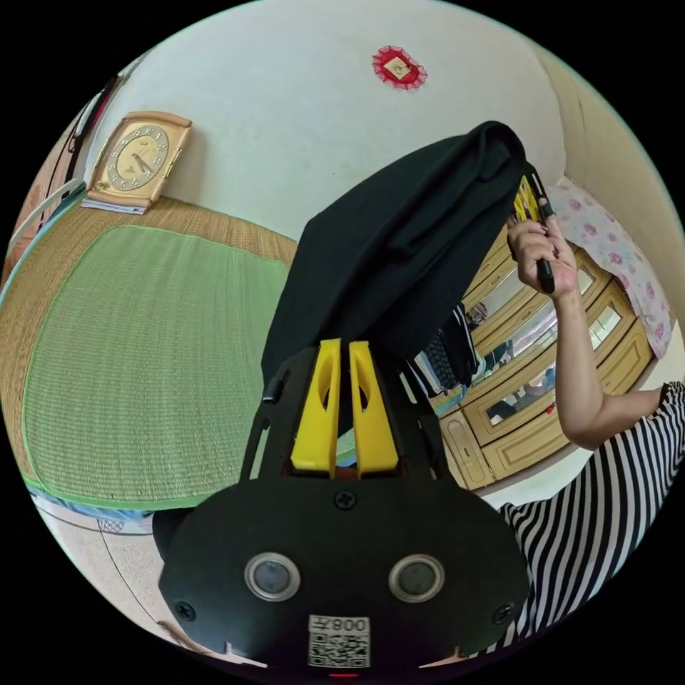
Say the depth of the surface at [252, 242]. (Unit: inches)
Approximately 25.8 inches.

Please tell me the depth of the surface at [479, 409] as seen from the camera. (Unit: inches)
Estimated at 52.8 inches.

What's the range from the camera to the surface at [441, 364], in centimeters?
It's 78.3 centimeters away.

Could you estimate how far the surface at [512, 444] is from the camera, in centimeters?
It's about 111.3 centimeters away.

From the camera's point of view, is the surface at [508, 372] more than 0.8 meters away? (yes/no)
Yes.

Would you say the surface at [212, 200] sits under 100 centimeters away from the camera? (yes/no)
Yes.

